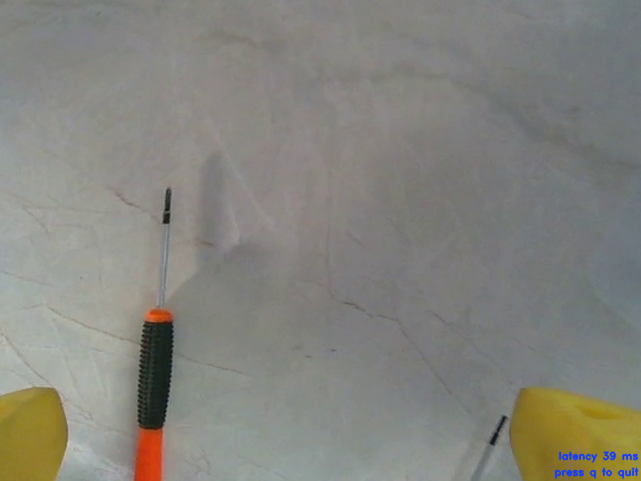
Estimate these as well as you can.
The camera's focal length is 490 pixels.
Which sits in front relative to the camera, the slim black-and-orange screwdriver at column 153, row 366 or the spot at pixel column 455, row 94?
The slim black-and-orange screwdriver at column 153, row 366
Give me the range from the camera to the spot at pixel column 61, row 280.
0.188 meters
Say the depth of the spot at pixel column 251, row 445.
0.210 meters
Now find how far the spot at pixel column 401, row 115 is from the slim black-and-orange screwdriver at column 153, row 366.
0.154 meters
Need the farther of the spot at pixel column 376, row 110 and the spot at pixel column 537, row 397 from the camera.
The spot at pixel column 376, row 110
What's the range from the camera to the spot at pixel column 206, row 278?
0.204 meters
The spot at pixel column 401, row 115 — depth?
0.228 meters
